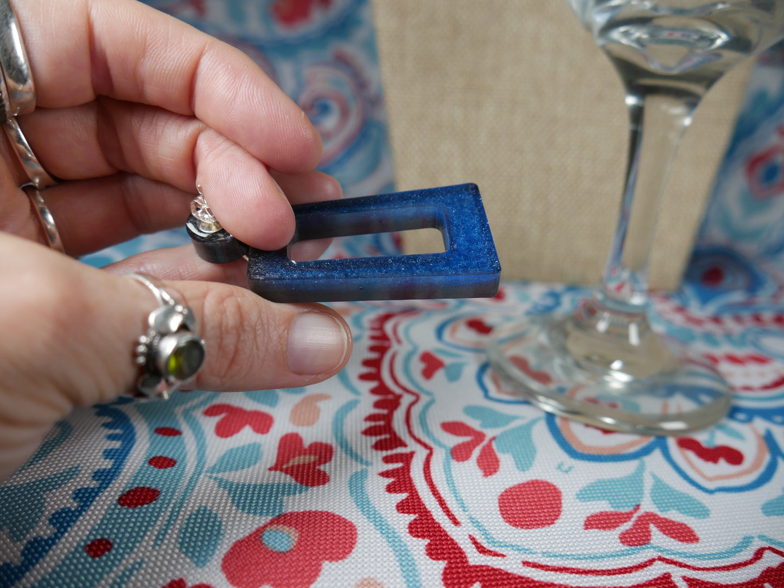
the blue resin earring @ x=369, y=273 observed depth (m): 0.14
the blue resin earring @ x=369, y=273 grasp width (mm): 22
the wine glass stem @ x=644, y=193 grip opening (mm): 10
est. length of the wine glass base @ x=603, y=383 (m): 0.07
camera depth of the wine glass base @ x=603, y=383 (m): 0.19
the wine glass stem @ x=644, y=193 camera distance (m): 0.19
